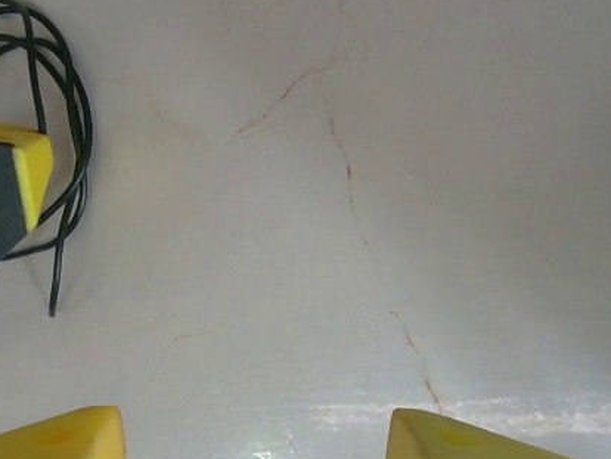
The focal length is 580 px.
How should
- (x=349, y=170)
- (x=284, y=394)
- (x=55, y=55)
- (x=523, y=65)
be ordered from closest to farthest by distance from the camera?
1. (x=523, y=65)
2. (x=349, y=170)
3. (x=284, y=394)
4. (x=55, y=55)

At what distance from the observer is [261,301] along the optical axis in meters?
0.212

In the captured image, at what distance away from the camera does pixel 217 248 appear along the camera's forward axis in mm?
218

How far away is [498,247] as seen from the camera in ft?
0.561

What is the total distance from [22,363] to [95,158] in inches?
4.91

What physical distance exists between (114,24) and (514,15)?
14.9 centimetres

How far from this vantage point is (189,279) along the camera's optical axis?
0.227 m

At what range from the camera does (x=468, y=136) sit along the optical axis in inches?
6.69

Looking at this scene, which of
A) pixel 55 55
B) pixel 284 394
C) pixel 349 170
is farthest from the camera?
pixel 55 55

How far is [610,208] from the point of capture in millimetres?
157

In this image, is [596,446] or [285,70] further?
[285,70]

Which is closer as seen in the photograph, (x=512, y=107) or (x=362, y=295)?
(x=512, y=107)

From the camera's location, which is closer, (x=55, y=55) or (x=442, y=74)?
(x=442, y=74)

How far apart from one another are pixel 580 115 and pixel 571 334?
0.059m

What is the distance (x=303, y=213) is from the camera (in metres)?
0.198

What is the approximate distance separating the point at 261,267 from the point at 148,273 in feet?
0.186

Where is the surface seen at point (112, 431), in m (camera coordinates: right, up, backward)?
(-0.029, -0.031, -0.085)

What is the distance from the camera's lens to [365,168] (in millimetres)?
186

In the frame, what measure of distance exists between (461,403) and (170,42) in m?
0.161

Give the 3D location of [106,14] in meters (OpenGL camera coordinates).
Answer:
(-0.080, 0.087, -0.226)

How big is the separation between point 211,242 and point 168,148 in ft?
0.133

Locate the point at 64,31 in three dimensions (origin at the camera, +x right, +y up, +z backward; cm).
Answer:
(-10.3, 8.5, -23.8)

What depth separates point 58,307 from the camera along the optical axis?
267 millimetres
